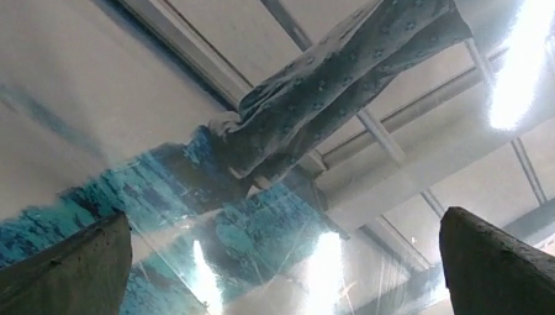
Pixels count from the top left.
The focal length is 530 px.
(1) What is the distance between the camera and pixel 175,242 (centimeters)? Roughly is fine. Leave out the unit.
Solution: 16
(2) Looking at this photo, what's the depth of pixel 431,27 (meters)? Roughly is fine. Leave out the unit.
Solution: 0.14
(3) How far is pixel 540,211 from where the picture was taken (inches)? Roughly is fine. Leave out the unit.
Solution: 8
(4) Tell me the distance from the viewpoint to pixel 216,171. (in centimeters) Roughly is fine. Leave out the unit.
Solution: 15
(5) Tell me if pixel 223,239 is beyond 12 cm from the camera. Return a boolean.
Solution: true
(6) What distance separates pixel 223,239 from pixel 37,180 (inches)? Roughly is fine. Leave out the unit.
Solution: 2
